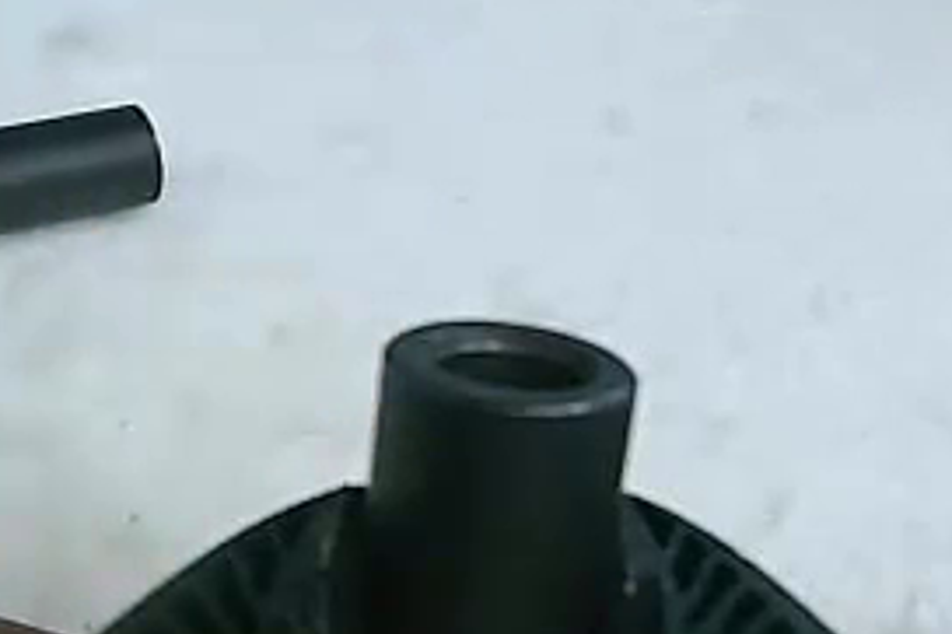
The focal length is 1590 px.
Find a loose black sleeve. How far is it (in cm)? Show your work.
Position in the image: (47, 173)
Opposite edges: (43, 122), (60, 222)
Apparent size = √((60 − 43)² + (222 − 122)²) = 101 px
Physical size ≈ 1.7 cm
Depth = focal length × physical size ÷ apparent size = 1590 × 1.7 ÷ 101 = 26.8 cm
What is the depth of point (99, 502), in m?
0.238
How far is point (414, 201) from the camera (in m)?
0.298
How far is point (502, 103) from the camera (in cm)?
32.5
